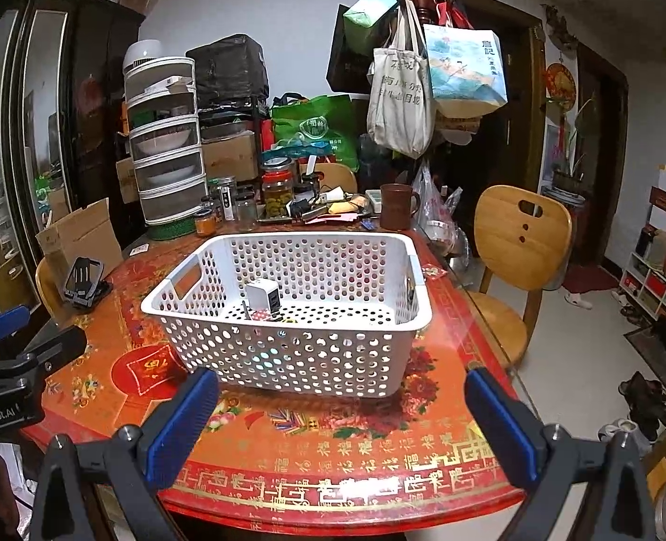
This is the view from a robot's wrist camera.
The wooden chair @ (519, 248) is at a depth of 92 cm.
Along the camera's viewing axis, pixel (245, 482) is 23 cm out.
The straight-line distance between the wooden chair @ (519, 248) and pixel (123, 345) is 121 cm.
